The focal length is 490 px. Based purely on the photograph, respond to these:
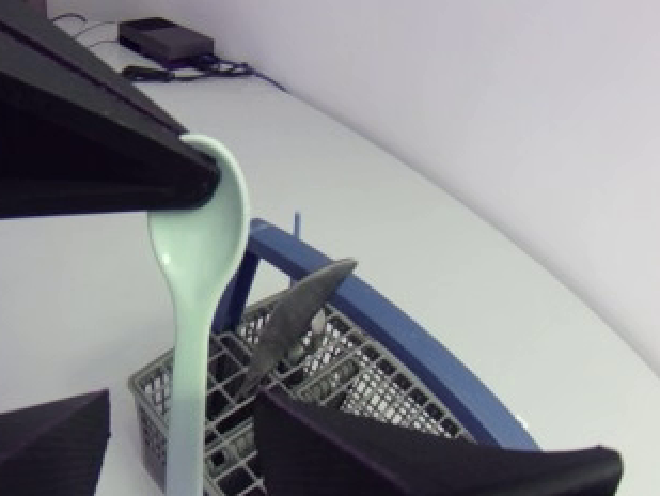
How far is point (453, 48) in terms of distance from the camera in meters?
0.659

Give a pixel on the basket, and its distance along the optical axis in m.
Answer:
[355,377], 0.292 m

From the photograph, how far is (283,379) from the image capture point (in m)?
0.278

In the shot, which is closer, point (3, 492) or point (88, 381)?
point (3, 492)

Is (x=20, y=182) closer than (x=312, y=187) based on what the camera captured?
Yes

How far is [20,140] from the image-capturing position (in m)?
0.081

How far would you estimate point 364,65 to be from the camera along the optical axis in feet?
2.577

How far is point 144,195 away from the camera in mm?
95

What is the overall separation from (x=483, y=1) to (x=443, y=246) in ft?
1.131

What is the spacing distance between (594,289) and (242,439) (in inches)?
22.84

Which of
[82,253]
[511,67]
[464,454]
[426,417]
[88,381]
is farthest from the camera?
[511,67]

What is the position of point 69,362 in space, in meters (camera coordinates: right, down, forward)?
(-0.225, 0.102, 0.373)

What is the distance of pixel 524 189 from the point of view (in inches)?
26.27

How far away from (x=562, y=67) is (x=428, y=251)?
31.0 centimetres

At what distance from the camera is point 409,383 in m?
0.302

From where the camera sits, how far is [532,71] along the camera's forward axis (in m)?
0.592

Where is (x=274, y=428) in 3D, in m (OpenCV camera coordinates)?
(-0.012, 0.043, 0.110)

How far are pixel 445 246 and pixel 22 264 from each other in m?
0.516
